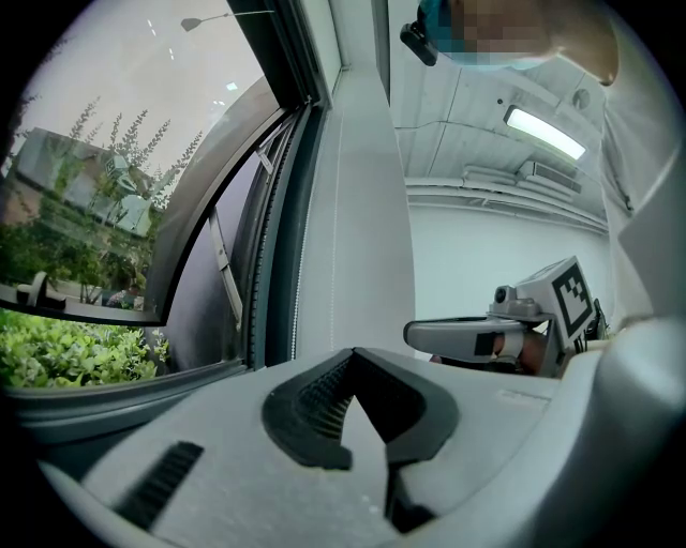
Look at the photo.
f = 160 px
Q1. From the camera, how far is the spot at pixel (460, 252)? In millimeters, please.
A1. 1742 mm or so.

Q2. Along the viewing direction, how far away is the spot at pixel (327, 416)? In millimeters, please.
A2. I'd say 72 mm.

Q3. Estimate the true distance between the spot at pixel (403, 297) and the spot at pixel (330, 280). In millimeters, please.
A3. About 143 mm apart.

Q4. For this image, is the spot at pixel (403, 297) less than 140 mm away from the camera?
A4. no

